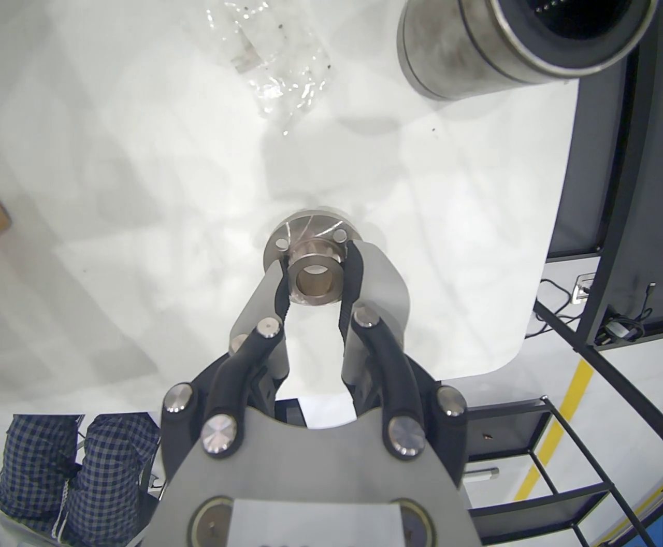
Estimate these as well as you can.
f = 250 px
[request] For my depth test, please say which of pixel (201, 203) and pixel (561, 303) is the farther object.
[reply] pixel (561, 303)
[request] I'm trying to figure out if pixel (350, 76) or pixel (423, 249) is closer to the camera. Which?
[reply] pixel (350, 76)
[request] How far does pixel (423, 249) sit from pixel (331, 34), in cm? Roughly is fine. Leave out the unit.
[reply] 12
